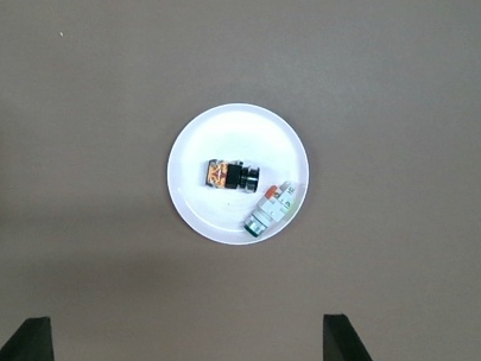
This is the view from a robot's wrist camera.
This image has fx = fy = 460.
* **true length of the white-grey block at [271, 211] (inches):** 3.2
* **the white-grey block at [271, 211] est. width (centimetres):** 3.8
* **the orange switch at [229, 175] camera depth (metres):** 0.588
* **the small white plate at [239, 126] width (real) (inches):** 7.3
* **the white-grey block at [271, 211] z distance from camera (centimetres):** 58.3
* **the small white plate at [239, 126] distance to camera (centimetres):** 61.0
